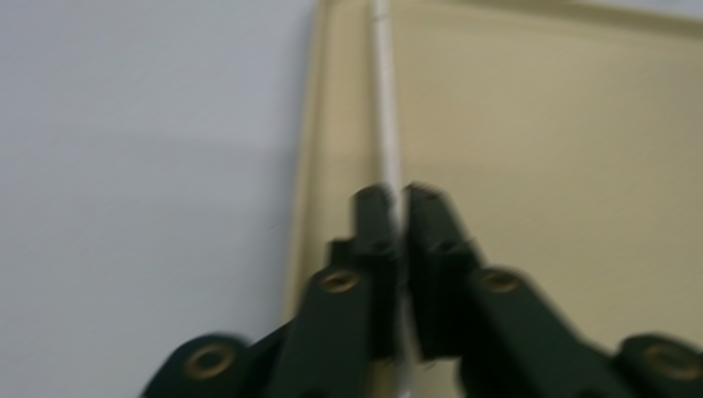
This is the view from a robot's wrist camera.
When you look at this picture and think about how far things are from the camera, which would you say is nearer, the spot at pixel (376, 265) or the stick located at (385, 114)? the spot at pixel (376, 265)
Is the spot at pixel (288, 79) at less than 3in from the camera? no
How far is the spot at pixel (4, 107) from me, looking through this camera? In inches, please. 5.3in
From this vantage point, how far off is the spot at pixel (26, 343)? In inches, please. 3.7in
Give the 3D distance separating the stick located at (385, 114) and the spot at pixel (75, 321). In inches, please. 4.6in
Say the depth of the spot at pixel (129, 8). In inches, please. 7.1in
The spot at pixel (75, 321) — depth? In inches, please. 3.9in
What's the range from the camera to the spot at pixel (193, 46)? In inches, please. 6.7in
